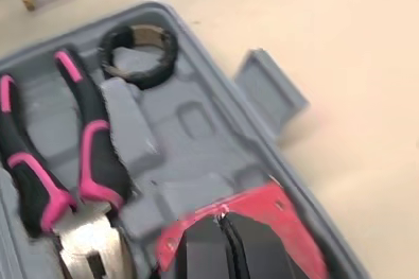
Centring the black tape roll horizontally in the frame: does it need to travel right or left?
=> right
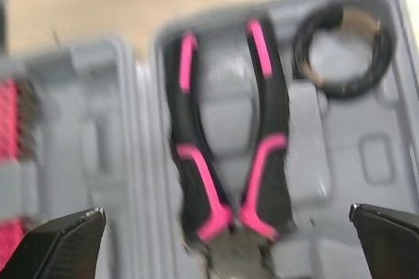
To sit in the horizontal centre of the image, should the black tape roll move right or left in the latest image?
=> left
